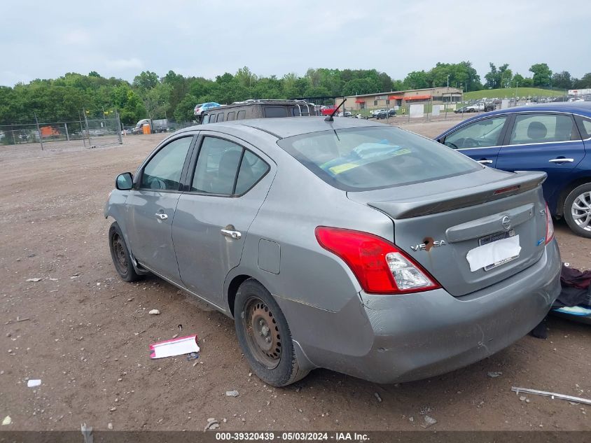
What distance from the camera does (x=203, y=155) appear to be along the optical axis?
3727 millimetres

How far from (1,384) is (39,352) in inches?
17.5

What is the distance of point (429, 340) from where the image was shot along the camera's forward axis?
2267 mm

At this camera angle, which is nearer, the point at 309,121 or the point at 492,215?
the point at 492,215

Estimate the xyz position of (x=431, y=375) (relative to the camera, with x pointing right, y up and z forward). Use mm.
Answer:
(699, -790, 2380)

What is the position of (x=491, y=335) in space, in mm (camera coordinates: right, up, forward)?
(1035, -604, 2454)

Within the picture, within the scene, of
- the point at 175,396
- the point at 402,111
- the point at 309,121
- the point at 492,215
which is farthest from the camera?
the point at 402,111

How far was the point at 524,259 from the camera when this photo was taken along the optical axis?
2692mm

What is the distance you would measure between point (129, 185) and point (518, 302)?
142 inches

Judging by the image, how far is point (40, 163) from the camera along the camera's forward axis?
74.0ft

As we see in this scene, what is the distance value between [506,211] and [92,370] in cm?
306

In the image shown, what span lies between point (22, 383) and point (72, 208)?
7.30 m

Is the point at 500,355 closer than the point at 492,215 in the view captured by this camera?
No

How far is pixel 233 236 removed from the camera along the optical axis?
3.05 meters

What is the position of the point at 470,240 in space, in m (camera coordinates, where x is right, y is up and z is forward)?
(0.92, -0.10, 2.42)

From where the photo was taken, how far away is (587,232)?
5540mm

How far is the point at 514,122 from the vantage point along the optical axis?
6.23 metres

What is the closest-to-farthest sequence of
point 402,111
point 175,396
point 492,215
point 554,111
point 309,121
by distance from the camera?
point 492,215, point 175,396, point 309,121, point 554,111, point 402,111

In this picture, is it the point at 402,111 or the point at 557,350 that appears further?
the point at 402,111

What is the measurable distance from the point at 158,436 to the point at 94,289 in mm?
2832

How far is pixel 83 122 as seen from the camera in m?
34.4

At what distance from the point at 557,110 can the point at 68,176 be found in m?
15.0

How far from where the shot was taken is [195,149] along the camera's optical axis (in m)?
3.81
